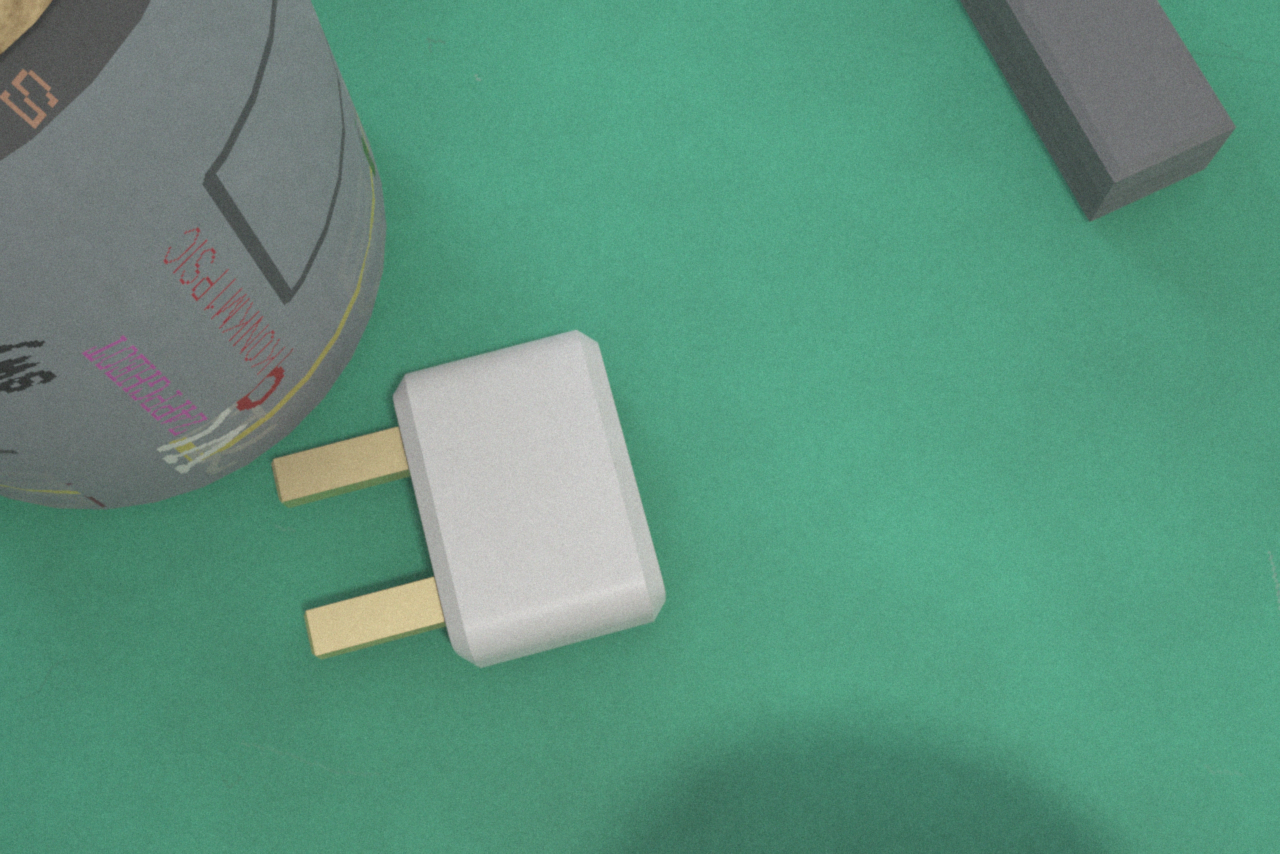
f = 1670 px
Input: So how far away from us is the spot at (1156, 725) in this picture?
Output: 23.0 cm
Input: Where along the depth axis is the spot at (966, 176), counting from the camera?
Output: 25.2 cm
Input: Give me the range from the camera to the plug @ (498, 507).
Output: 22.4 cm
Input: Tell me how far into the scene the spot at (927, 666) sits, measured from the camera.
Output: 23.3 cm
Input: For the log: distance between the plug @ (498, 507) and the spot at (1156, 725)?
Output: 9.5 cm
